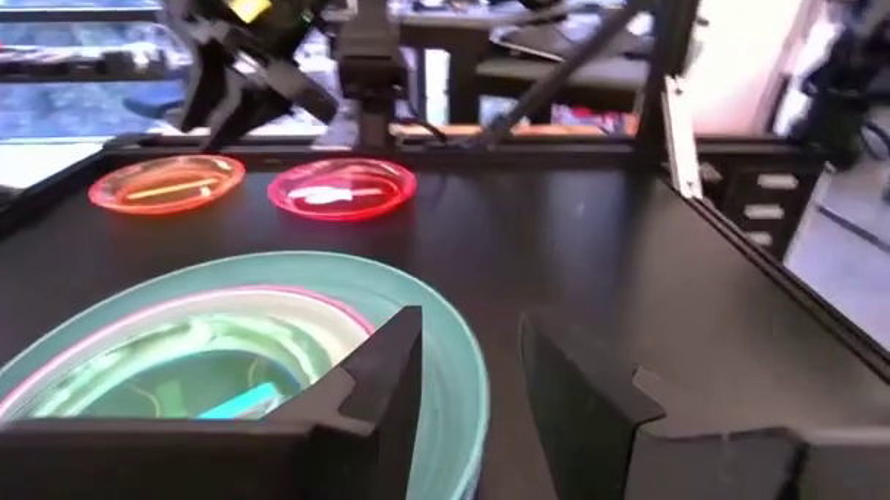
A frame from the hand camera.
remaining TCP advance to the small green translucent dish near (x=264, y=369)? I need it in centimeters. 13.5
if the hand moves 9.1 cm straight ahead, does it still fall short of the teal plate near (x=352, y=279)
(yes/no) yes
To center the gripper on the small green translucent dish near (x=264, y=369), go left or right? left
State whether the teal plate appears left or right of the gripper. left
I'm the arm. In my wrist camera, how far is the small green translucent dish near (x=264, y=369) above or below where I'm pointing? I need it in centimeters. Use signs: + is down. 10.7
